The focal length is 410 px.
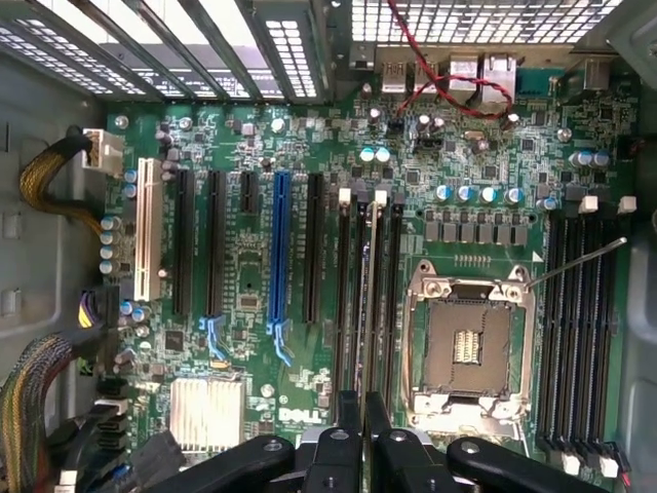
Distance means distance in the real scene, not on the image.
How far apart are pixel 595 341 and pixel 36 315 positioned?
0.320 m

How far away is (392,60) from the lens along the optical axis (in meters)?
0.224

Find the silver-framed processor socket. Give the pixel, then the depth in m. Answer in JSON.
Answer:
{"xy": [468, 344], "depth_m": 0.244}

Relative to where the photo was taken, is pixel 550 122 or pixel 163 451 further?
pixel 550 122

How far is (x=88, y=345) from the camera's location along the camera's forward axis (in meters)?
0.198

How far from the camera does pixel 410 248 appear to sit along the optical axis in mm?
246

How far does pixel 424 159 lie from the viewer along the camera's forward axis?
0.244 meters

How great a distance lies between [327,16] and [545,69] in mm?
129

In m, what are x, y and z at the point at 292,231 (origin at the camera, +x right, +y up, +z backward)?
(-0.022, 0.012, -0.251)

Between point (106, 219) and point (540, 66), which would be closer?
point (540, 66)

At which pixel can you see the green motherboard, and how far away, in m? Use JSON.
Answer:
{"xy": [247, 276], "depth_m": 0.254}

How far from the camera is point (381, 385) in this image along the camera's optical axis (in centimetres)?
24.7

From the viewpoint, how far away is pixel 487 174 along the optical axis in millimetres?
241

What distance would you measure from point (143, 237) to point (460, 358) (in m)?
0.205

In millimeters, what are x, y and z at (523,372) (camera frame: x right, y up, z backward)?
(118, -73, -243)

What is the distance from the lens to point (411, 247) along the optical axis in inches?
9.70

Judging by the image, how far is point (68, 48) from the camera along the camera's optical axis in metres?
0.183

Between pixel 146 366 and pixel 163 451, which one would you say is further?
pixel 146 366

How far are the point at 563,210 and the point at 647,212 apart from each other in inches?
1.94
